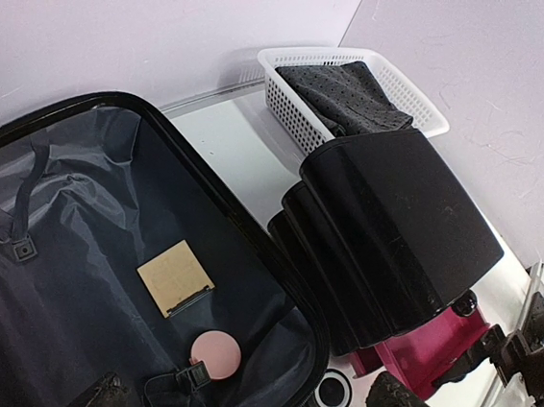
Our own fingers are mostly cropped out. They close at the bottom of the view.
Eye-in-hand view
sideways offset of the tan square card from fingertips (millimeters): 84 to the left
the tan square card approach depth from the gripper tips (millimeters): 240
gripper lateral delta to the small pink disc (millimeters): 38 to the left
